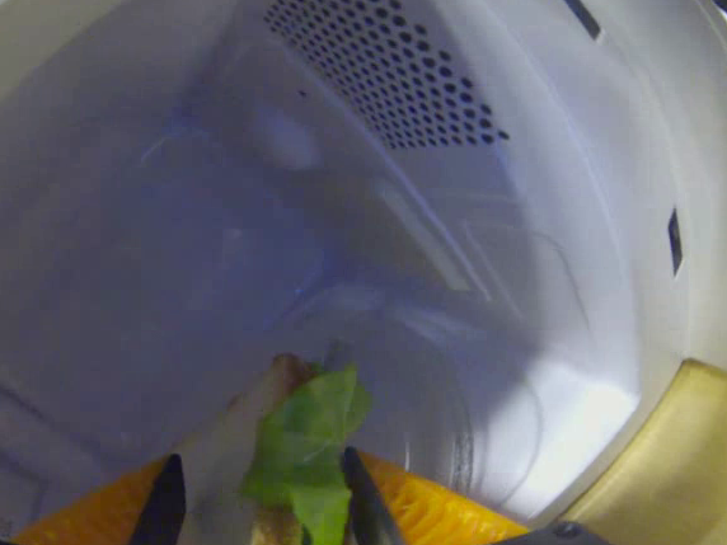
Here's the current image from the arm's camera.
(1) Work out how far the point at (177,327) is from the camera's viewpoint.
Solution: Maybe 244 millimetres.
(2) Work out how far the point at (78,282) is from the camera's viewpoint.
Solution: Maybe 203 millimetres.
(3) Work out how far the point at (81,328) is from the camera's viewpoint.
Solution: Maybe 204 millimetres.
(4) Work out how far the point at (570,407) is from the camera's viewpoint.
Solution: Maybe 131 millimetres.
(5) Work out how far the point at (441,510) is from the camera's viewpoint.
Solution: Maybe 97 millimetres.
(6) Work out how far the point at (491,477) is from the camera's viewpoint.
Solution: Maybe 131 millimetres.
